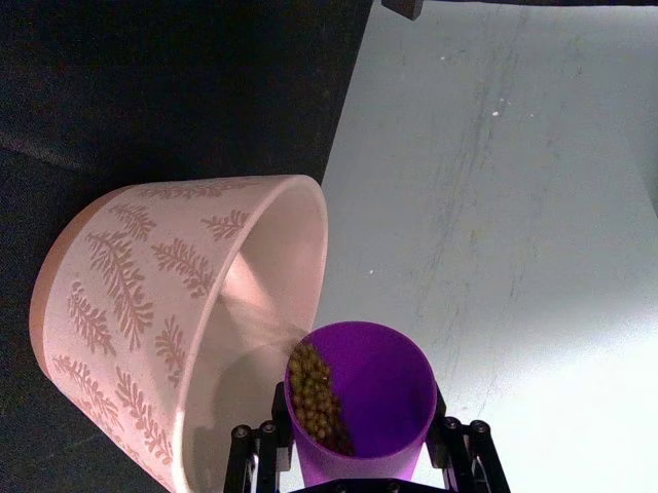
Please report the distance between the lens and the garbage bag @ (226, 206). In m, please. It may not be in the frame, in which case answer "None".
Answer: None
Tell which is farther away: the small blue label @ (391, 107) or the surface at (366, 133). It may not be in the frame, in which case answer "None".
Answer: None
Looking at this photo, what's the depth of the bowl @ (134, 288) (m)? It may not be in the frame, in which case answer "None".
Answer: It's about 0.120 meters away.
